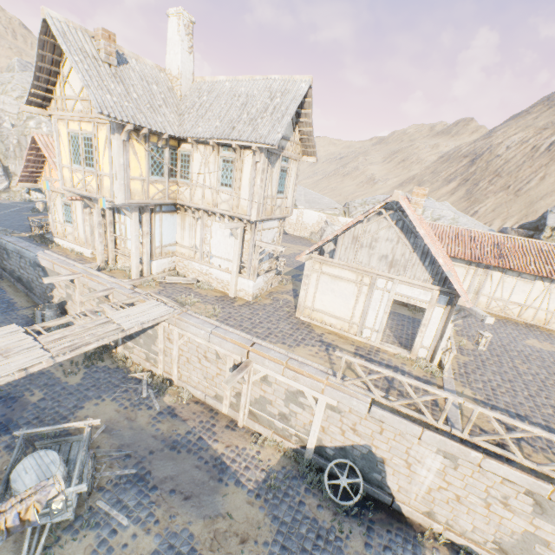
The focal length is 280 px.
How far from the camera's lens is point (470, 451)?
285 inches

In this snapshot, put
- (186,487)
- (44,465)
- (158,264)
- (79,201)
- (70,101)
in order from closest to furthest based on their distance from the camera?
(44,465)
(186,487)
(70,101)
(158,264)
(79,201)

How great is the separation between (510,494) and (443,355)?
4.79 m

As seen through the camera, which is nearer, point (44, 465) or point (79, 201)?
point (44, 465)

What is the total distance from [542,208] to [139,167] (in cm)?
5287

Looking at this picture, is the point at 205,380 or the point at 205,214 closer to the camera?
the point at 205,380

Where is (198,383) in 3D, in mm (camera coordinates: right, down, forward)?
(-3349, 4483, 11711)

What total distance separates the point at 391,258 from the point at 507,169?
59.1 metres

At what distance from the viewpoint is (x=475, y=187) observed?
52500 mm

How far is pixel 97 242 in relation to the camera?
46.9ft

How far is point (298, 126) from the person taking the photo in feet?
44.5

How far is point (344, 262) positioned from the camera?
36.5 feet

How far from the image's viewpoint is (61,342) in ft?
27.8

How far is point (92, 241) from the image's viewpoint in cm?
1614

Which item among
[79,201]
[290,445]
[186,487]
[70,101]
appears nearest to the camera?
[186,487]

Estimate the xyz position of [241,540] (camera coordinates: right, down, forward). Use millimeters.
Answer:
(-964, 7050, 7434)

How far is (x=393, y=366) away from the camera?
1031cm

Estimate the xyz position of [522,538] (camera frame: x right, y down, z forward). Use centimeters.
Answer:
(642, 683, 727)

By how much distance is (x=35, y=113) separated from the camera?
453 inches

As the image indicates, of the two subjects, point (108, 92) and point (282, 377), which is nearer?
point (282, 377)

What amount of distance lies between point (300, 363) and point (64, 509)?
6648 millimetres

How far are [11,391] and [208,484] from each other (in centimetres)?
865

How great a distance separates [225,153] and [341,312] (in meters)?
8.49
